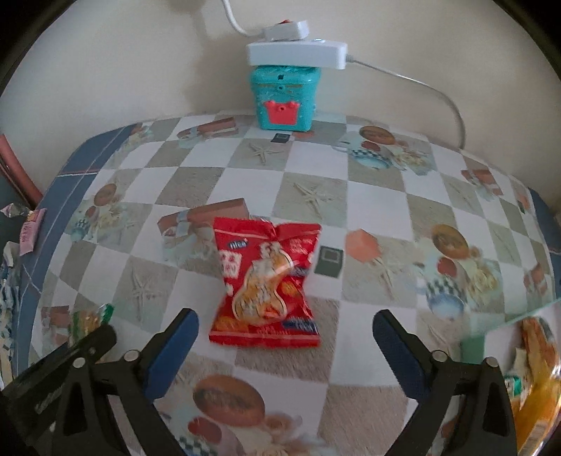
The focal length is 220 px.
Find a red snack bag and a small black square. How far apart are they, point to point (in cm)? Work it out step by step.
Red snack bag: pixel (268, 281), depth ≈ 11.8 cm
Small black square: pixel (328, 261), depth ≈ 16.4 cm
Gap across the image ≈ 4.3 cm
Depth gap = 16.4 - 11.8 = 4.6 cm
Total distance = √(gap across the image² + depth gap²) = √(4.3² + 4.6²) = 6.3 cm
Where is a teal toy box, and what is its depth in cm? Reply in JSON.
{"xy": [284, 96], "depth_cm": 20.2}
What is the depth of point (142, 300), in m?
0.151
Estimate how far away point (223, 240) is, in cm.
13.2
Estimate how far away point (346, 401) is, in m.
0.115
